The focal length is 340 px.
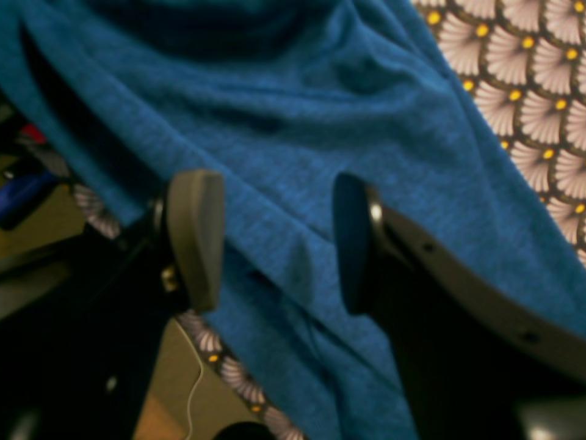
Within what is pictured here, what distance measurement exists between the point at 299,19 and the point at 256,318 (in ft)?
0.456

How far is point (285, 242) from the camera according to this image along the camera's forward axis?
15.0cm

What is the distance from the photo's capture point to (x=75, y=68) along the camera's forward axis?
0.125 m

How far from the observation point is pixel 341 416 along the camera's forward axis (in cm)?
17.3

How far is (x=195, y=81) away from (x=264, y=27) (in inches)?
1.50

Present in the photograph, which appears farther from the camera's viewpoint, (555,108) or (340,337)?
(555,108)

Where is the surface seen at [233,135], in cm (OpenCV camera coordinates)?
(-2.7, -3.8, 15.0)

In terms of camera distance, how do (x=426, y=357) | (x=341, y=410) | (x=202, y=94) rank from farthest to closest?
(x=341, y=410) → (x=202, y=94) → (x=426, y=357)

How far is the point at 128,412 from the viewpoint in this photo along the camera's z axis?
76 mm

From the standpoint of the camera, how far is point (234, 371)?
179 millimetres

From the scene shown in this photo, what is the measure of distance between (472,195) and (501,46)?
0.281ft

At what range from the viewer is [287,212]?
0.155 m

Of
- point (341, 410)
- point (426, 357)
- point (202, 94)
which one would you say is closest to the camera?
point (426, 357)

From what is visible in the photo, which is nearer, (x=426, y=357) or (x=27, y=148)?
(x=426, y=357)

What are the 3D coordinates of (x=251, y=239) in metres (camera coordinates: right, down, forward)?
(-0.018, 0.009, 0.146)

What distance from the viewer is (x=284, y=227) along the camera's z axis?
149 millimetres

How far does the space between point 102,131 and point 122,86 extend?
0.97 inches

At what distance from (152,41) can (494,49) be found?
0.567 ft

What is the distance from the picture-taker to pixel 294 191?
0.157 metres

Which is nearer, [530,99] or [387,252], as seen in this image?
[387,252]

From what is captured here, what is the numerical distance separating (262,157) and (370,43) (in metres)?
0.068

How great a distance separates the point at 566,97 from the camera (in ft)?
0.636

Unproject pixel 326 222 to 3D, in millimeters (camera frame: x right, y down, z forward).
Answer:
(16, 1, 159)
